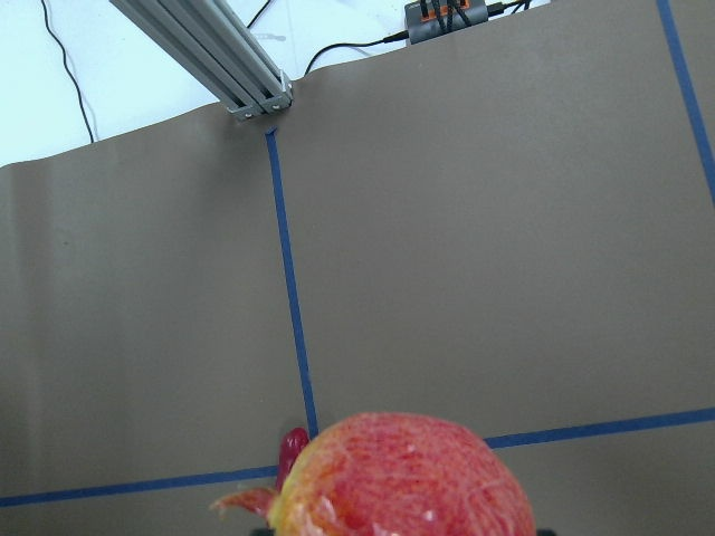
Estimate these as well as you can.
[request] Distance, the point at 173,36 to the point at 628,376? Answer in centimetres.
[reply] 48.2 cm
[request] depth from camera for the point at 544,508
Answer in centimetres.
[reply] 44.7 cm
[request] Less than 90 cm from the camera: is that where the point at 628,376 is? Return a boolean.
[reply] true
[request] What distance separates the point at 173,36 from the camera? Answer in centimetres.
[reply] 42.8 cm
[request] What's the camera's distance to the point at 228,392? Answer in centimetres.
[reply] 53.9 cm
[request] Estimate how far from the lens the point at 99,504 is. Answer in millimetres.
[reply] 559 mm
